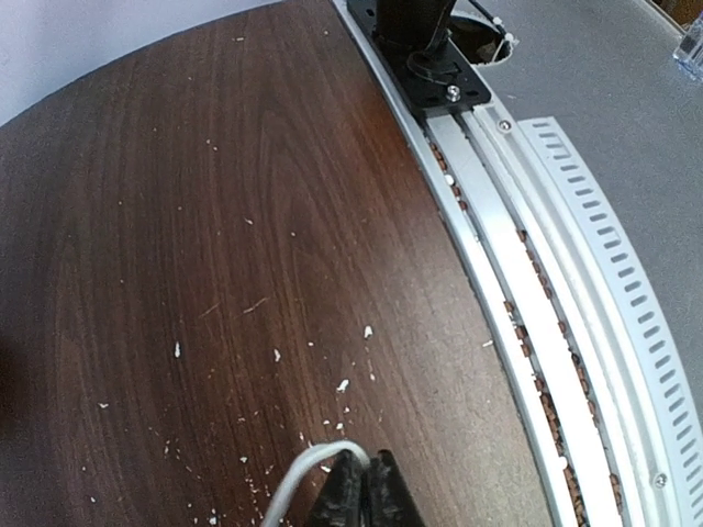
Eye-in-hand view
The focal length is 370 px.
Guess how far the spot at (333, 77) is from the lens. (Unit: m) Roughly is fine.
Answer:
0.28 metres
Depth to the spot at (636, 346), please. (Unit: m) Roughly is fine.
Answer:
0.19 metres
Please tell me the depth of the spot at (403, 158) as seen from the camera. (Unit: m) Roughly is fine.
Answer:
0.25 metres
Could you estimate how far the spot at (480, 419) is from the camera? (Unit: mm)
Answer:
187 millimetres
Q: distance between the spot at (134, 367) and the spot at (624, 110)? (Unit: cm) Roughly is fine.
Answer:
46 centimetres
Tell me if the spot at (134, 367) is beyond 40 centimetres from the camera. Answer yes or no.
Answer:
no
